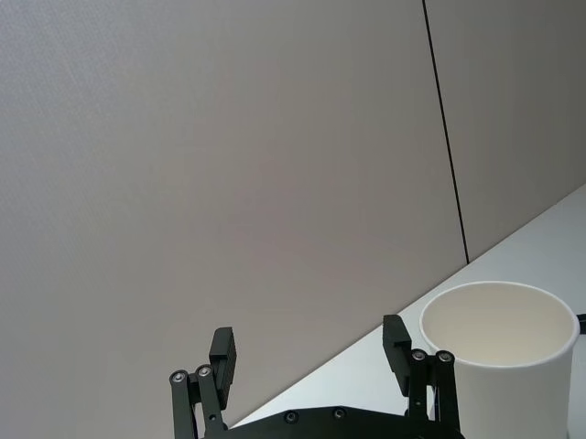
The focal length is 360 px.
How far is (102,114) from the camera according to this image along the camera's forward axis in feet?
0.90

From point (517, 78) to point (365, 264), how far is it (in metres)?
0.36

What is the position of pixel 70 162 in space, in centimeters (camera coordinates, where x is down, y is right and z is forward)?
(-3.9, -16.8, 26.8)

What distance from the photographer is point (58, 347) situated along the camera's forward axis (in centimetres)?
27.9

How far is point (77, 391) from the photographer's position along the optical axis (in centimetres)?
29.0

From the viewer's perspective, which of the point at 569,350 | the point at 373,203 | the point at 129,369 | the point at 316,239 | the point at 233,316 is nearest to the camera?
the point at 569,350

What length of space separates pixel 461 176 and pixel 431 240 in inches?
3.84

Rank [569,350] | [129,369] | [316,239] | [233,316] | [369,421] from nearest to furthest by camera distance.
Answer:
[369,421] < [569,350] < [129,369] < [233,316] < [316,239]

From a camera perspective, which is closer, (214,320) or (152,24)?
(152,24)

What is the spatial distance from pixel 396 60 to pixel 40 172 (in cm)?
36.2

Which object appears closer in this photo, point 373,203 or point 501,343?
point 501,343

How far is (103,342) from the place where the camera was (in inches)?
11.62

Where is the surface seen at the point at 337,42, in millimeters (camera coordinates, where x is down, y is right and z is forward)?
(-174, 44, 364)

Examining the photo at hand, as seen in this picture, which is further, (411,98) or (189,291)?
(411,98)

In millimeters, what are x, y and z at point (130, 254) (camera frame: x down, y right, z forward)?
(33, -135, 296)

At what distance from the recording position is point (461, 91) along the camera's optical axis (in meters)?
0.46

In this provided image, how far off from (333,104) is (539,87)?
38.1 centimetres

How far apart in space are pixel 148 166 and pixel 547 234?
1.802 ft

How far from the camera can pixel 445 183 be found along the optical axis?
468 millimetres

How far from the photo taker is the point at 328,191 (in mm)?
382

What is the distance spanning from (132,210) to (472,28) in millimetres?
459

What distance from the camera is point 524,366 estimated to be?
0.627ft

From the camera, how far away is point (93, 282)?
28.6 centimetres
